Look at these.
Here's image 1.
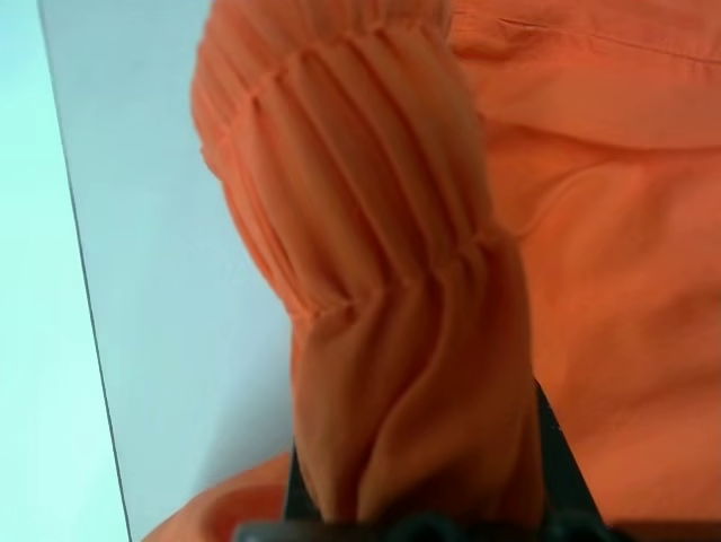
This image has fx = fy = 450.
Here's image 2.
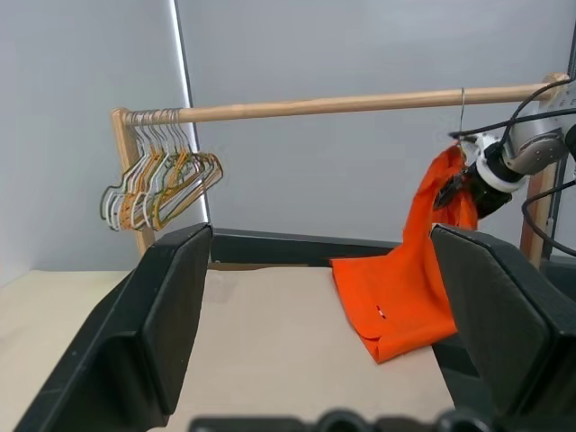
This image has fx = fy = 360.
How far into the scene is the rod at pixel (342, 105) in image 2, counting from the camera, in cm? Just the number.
59.0
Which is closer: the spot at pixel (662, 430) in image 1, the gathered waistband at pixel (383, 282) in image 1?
gathered waistband at pixel (383, 282) in image 1
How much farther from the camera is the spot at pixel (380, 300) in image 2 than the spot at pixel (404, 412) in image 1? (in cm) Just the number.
48.9
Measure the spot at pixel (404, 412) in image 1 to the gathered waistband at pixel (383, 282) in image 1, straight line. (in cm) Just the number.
2.2
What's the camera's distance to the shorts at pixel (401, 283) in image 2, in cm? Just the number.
58.4
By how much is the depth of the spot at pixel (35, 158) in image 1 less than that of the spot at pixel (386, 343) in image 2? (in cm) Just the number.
12.9
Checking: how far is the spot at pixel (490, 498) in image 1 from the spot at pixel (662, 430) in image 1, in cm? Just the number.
11.4
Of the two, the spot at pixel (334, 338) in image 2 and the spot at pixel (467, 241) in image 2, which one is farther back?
spot at pixel (334, 338) in image 2
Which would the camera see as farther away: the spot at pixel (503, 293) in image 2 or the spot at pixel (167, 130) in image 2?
spot at pixel (167, 130) in image 2
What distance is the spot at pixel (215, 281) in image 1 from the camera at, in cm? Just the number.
25.0
